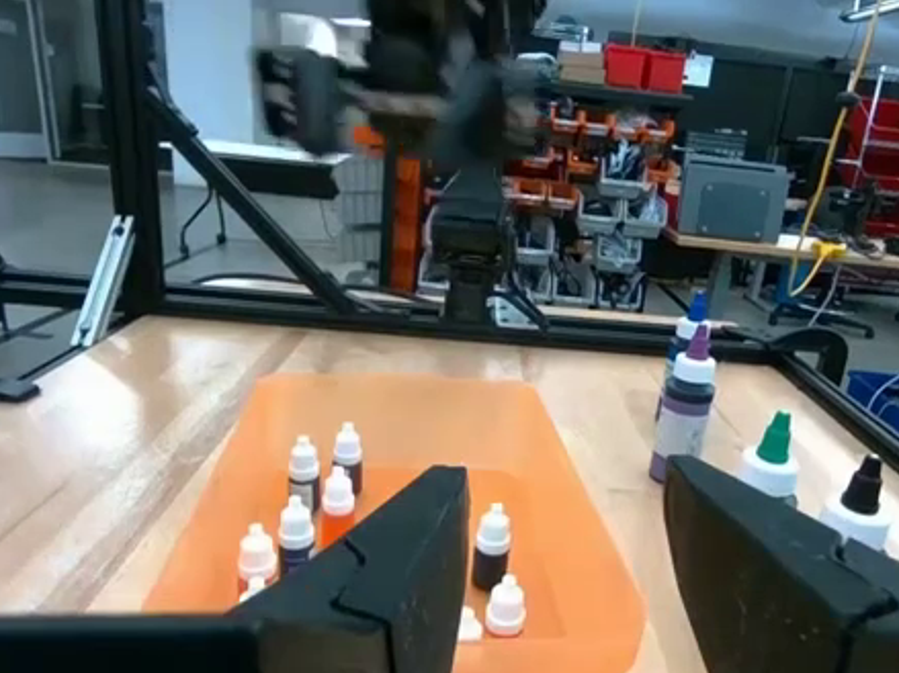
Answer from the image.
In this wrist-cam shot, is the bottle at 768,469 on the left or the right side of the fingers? right
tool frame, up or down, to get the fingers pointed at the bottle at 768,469 down
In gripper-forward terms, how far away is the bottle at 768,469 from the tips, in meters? approx. 0.187 meters
